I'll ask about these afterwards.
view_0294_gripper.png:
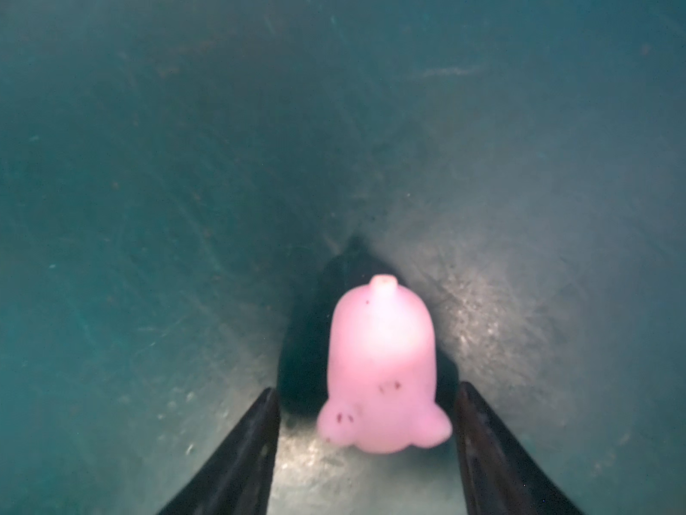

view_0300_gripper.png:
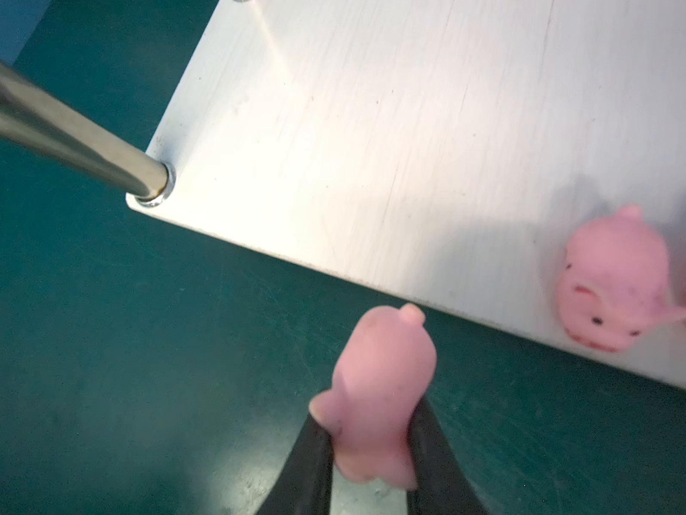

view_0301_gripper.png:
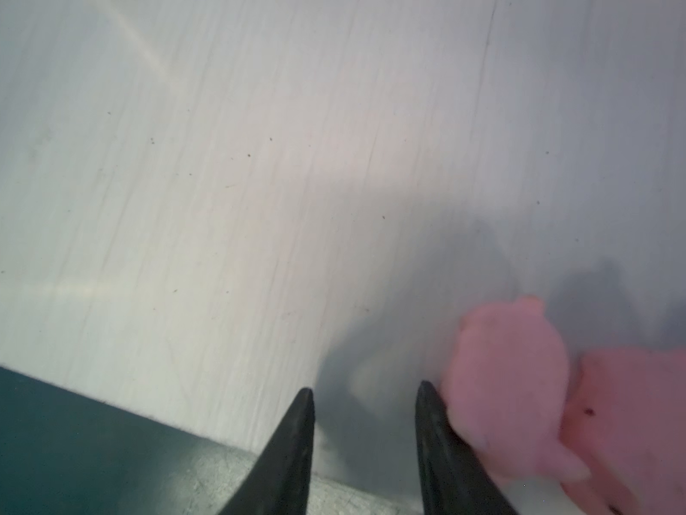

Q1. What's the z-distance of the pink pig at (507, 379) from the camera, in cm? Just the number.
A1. 7.2

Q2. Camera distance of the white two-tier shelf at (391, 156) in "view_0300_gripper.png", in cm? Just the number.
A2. 15.5

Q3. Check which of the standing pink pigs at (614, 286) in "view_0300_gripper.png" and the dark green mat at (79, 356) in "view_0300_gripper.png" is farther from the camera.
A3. dark green mat

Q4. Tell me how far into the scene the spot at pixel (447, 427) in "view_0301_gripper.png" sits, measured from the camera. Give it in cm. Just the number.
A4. 7.5

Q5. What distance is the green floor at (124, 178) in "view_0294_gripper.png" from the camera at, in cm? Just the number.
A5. 9.9

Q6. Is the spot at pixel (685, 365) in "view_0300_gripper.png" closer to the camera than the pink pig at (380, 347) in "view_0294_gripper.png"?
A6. No.

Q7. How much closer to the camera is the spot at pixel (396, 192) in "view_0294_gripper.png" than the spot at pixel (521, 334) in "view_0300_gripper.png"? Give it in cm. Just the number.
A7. 3.2

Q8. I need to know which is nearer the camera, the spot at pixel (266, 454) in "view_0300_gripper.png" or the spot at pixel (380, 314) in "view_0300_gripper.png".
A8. spot at pixel (380, 314) in "view_0300_gripper.png"

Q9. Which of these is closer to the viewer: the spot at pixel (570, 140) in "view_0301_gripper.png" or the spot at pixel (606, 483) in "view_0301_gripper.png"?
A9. spot at pixel (606, 483) in "view_0301_gripper.png"

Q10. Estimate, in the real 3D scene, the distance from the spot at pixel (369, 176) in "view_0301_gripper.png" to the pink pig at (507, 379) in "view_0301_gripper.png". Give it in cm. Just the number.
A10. 7.3

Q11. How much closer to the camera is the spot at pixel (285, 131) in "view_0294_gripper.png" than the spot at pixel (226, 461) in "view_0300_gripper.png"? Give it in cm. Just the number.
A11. 11.7

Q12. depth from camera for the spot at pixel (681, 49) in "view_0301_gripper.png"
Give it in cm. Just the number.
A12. 9.5

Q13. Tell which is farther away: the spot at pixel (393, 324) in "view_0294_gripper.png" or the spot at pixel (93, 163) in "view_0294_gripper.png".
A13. spot at pixel (93, 163) in "view_0294_gripper.png"

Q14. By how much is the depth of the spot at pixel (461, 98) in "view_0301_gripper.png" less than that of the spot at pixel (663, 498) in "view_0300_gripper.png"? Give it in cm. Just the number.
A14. 4.3

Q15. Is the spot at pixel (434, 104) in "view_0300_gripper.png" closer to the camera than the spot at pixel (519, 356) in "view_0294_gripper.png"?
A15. No.

